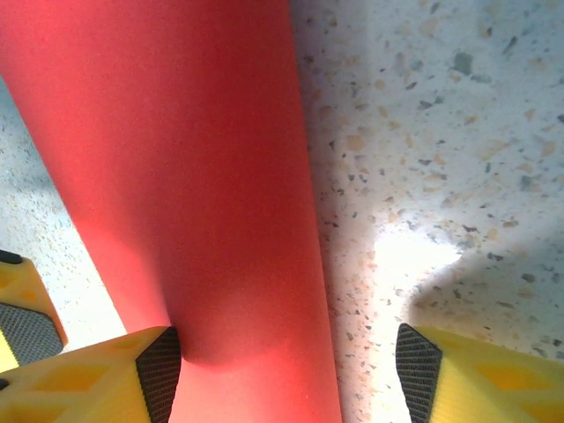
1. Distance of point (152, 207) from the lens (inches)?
3 inches.
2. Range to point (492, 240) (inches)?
3 inches.
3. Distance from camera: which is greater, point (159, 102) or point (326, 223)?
Point (326, 223).
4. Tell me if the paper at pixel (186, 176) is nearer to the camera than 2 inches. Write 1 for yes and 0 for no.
0
